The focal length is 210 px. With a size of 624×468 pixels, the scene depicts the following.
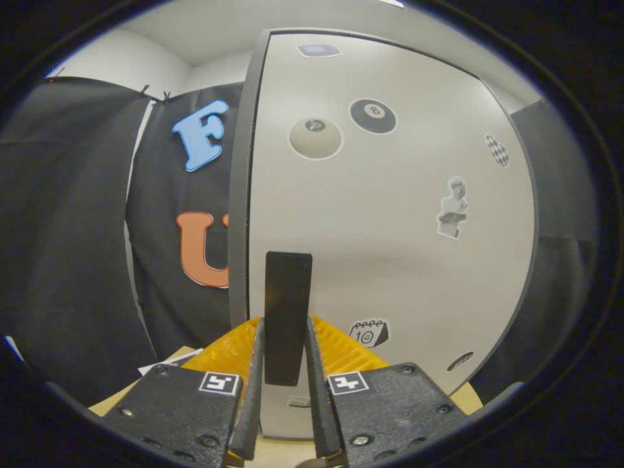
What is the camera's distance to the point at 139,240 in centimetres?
80.4

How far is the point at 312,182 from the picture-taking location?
0.190 meters

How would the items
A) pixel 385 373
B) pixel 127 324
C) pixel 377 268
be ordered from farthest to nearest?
pixel 127 324
pixel 377 268
pixel 385 373

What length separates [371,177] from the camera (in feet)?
0.655

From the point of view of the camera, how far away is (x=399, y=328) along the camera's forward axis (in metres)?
0.189

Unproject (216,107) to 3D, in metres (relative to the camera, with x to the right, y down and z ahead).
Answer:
(-0.448, -0.749, 0.819)

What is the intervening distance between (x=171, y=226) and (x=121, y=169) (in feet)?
1.545

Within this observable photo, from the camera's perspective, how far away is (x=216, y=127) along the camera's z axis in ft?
2.694

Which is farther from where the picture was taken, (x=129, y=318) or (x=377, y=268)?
(x=129, y=318)

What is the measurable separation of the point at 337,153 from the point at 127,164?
1136mm

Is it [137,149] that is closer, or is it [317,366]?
[317,366]

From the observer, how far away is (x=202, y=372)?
0.188 ft

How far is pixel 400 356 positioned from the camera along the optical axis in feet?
0.622

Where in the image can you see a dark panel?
(561,195)

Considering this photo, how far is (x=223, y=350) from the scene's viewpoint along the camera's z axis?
86 mm

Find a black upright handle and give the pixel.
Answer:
[288, 305]

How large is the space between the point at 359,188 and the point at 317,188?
0.133 ft

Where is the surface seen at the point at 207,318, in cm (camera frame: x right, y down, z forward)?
(-46.2, 44.3, 81.0)

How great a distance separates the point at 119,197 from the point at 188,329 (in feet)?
2.745
